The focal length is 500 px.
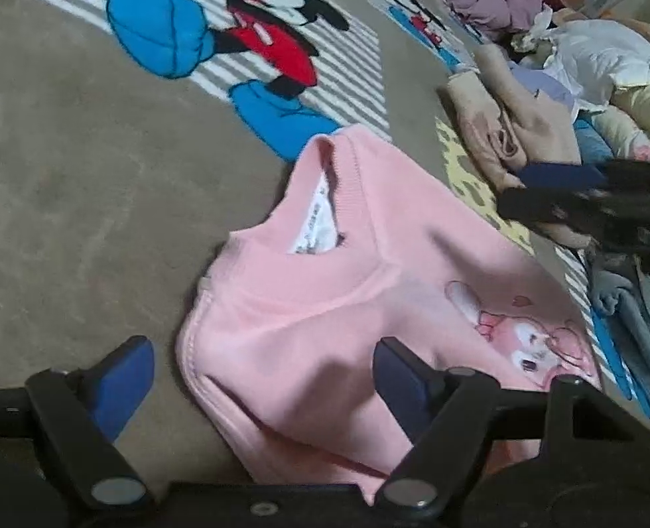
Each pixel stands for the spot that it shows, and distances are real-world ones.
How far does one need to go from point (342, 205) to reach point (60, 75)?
0.16 m

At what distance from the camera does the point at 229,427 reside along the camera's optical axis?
16.4 cm

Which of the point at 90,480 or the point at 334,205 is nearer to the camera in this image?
the point at 90,480

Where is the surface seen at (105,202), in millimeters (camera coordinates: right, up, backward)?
(-87, 24, -183)

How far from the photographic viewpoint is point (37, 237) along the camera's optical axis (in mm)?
155

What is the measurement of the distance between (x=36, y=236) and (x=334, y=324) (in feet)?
0.40

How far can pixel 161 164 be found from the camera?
213mm

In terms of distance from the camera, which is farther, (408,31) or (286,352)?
(408,31)

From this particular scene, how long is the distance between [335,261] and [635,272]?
1.677ft

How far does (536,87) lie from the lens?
0.89 m

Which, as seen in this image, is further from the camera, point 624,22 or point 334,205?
point 624,22

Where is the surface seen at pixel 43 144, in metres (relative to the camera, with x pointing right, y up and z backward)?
(-0.113, 0.048, -0.174)

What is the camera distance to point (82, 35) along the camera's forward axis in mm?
221

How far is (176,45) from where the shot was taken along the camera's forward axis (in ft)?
0.88

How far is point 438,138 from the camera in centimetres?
48.3

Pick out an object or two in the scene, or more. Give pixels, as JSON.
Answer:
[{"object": "pink sweatshirt", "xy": [369, 310]}]

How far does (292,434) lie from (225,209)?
108 millimetres

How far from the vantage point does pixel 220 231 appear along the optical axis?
0.716ft
